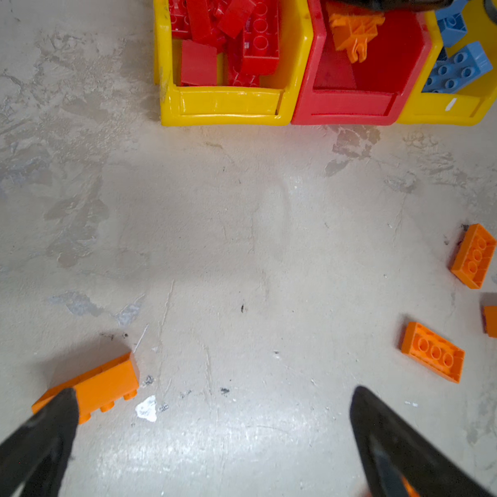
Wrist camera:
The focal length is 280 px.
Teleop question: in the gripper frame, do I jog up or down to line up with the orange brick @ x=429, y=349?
down
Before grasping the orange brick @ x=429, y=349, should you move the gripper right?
yes
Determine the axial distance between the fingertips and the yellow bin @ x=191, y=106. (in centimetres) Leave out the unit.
18.3
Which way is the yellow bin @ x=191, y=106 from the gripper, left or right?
left
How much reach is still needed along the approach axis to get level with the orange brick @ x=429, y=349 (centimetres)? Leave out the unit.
13.6
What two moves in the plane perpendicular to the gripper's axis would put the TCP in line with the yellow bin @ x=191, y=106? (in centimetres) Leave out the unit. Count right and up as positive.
[-1.9, 7.8]
